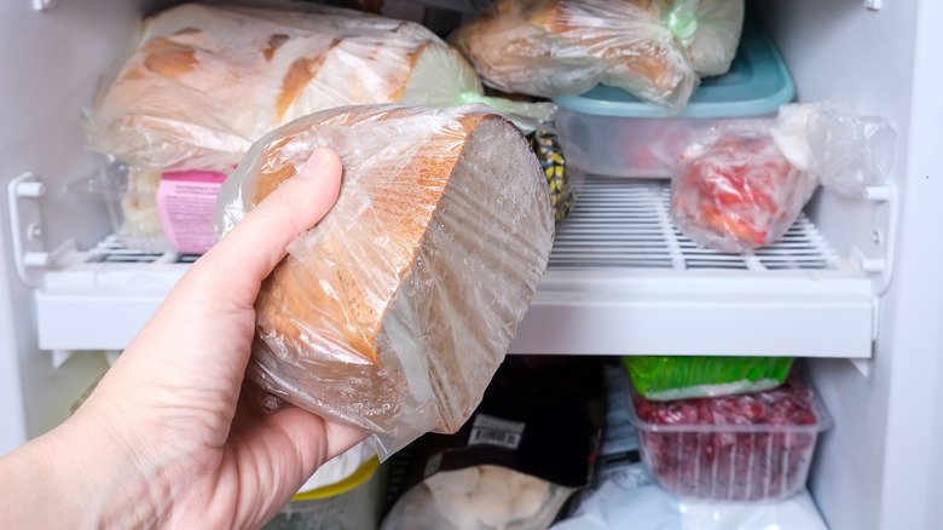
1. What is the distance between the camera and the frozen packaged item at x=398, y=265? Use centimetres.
50.5
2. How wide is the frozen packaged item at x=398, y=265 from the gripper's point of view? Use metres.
0.131
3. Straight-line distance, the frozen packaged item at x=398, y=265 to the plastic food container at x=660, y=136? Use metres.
0.301
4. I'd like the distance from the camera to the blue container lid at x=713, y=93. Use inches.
29.6
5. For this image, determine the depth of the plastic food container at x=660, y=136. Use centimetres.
76.0
